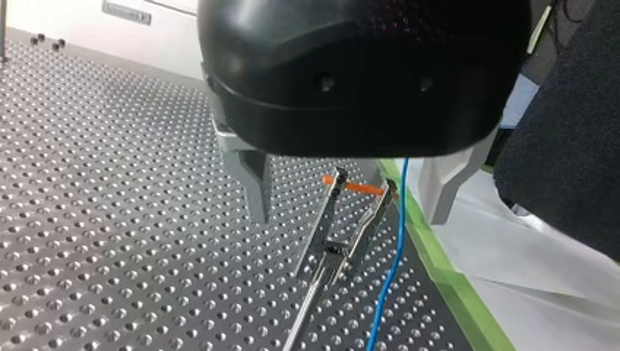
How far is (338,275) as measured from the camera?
232mm

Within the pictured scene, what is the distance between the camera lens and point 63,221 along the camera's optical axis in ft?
1.195

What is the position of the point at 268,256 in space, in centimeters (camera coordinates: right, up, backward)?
(-4.4, -6.3, -41.6)

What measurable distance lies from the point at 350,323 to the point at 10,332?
0.788 feet

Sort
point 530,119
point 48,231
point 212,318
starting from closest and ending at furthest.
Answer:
point 212,318 < point 48,231 < point 530,119

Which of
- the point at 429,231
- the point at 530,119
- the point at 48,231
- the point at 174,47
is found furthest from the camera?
the point at 174,47

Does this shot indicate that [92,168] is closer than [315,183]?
Yes

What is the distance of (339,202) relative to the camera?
56.4 cm

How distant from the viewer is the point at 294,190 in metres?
0.549

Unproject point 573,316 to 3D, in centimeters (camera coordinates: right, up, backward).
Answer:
(30.3, -14.9, -52.1)

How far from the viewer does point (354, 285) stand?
1.373 feet

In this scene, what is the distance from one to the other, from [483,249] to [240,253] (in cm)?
35.4

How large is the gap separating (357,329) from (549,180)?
60.0 cm

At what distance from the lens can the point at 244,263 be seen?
39.3 centimetres

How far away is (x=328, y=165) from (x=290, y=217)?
0.182 meters

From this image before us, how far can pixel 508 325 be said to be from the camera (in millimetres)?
450

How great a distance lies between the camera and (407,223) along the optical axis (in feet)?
1.883

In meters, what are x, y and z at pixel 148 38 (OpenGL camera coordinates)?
(-0.358, 0.324, -0.959)

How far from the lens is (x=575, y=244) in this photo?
756 mm

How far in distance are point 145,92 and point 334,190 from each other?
549 millimetres

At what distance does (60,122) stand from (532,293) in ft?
1.915

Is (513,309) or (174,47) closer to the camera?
(513,309)

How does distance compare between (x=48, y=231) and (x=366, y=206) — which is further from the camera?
(x=366, y=206)
